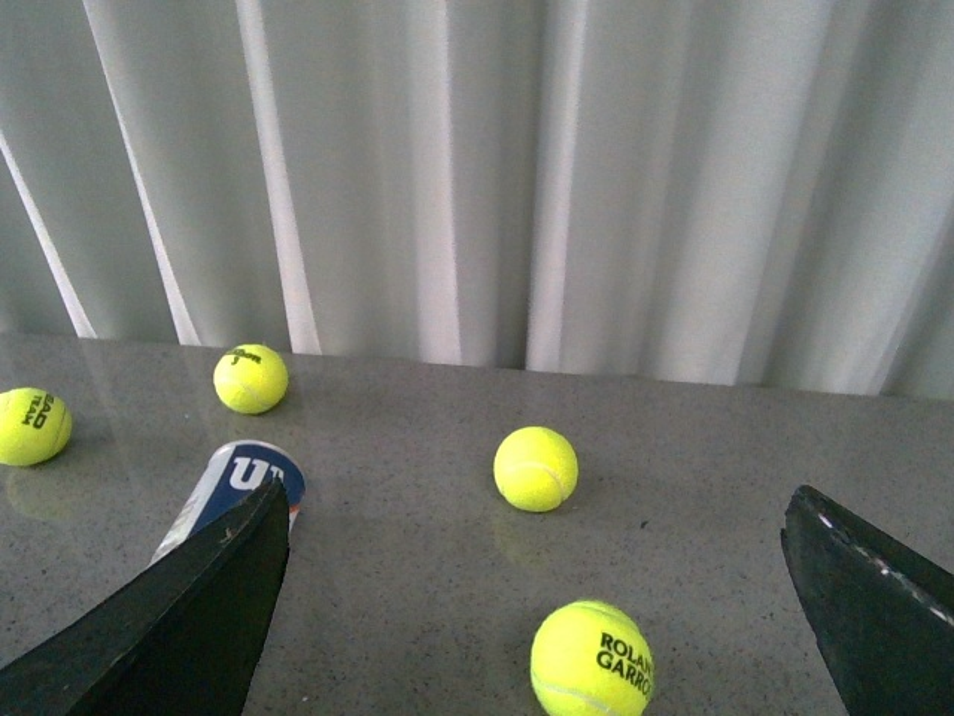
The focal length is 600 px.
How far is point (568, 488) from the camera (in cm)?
46.3
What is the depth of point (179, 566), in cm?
7.6
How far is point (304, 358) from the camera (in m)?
0.696
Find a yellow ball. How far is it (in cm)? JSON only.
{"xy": [591, 657], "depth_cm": 30.5}
